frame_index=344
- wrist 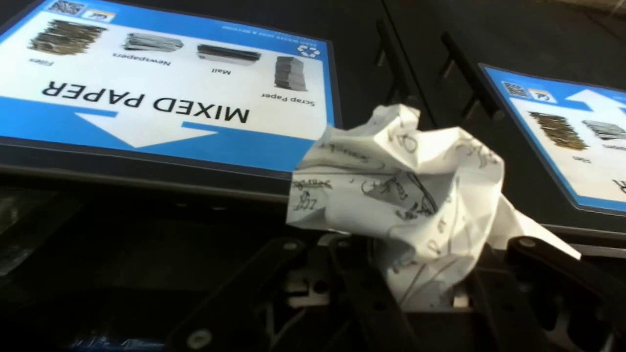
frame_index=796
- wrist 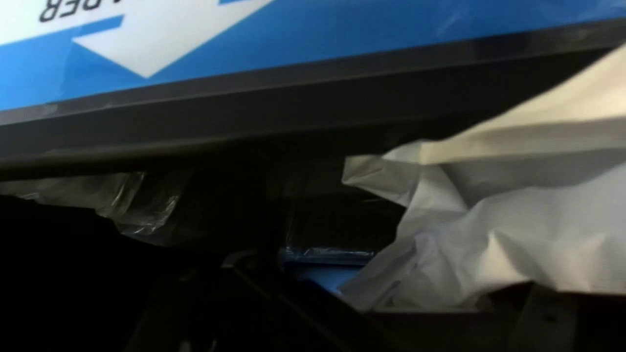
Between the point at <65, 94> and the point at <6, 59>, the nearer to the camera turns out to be the point at <65, 94>.
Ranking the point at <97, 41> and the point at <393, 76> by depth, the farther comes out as the point at <97, 41>.
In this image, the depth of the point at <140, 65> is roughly 13 centimeters.
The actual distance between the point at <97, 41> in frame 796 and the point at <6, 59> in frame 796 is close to 5 centimeters.
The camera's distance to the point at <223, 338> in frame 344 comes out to 8 centimeters.
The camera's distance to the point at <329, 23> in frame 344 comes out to 44 centimeters.
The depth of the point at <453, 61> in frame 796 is 9 centimeters.
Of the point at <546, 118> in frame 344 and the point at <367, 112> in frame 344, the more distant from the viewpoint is the point at <546, 118> in frame 344.
